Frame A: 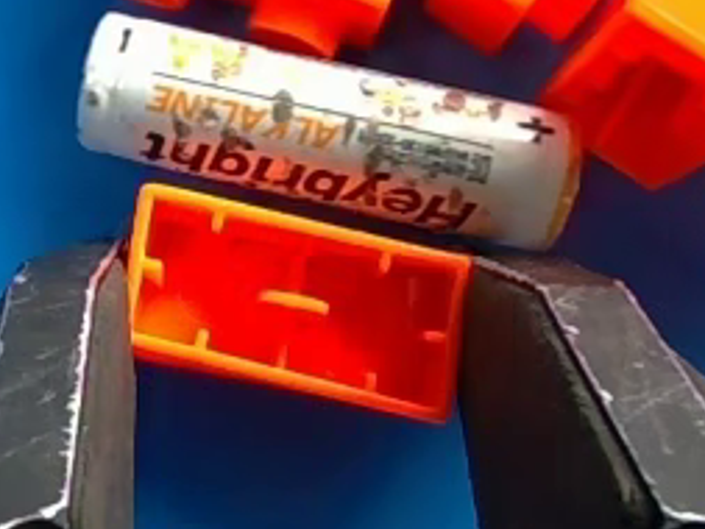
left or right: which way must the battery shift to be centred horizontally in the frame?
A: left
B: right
B
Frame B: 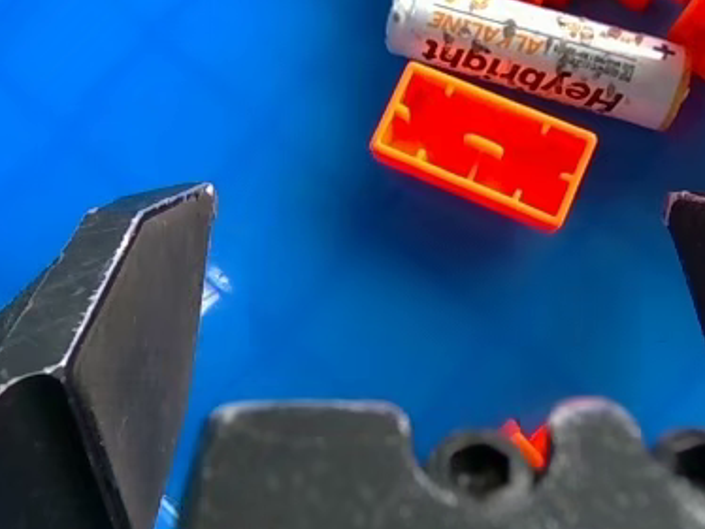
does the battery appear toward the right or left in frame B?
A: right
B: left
A
